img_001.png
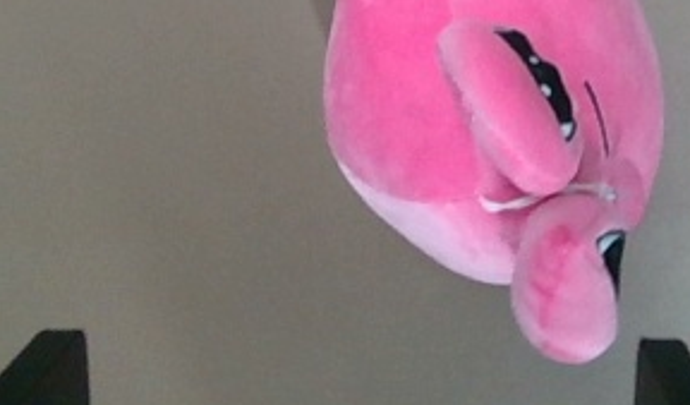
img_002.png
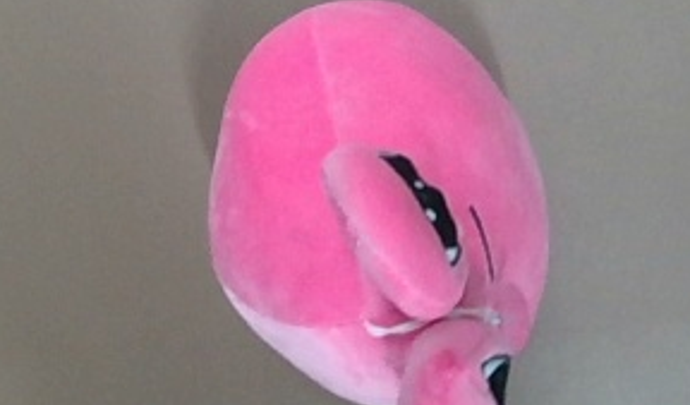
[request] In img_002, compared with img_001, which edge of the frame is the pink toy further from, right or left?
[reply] Right
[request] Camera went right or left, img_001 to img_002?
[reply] Right
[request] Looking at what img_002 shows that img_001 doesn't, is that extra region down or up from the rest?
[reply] Up
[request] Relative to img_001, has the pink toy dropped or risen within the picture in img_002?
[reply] Dropped
